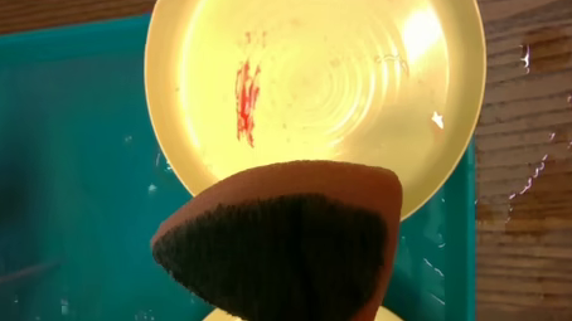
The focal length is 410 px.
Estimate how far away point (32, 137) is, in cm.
29.5
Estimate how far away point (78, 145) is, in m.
0.29
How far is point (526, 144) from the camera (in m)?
0.23
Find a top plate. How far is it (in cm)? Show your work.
Location: (301, 71)
Edges: (148, 100), (480, 100)
Span in pixels = 480 − 148 = 332 px
Physical span ≈ 18.4 cm
Distance from the camera = focal length × physical span / span in pixels = 410 × 18.4 / 332 = 22.7 cm
